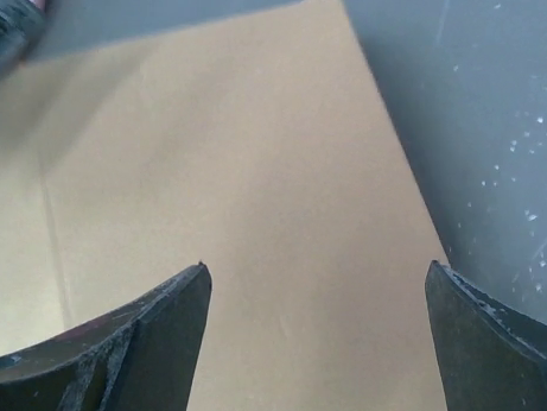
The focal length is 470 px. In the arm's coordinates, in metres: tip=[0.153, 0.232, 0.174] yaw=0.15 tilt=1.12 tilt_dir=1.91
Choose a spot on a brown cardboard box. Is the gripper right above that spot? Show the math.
Brown cardboard box: pixel (230, 144)
Going straight down, the gripper lands at: (381, 285)
Offset right in the image ~ -0.072 m
Offset up in the image ~ 0.073 m
Image right, in the arm's axes = (cos(yaw), sin(yaw)) = (cos(0.15), sin(0.15)) = (0.989, 0.149)
Image up, in the arm's axes = (-sin(yaw), cos(yaw)) = (-0.149, 0.989)
Move = offset right * image right + offset up * image up = -0.072 * (0.989, 0.149) + 0.073 * (-0.149, 0.989) = (-0.082, 0.061) m
Goal = tip + move = (0.153, 0.232) + (-0.082, 0.061) = (0.071, 0.293) m
Distance to move = sqrt((-0.082)**2 + 0.061**2) = 0.102 m
Lined up (within 0.02 m)? 0.102 >= 0.02, so no
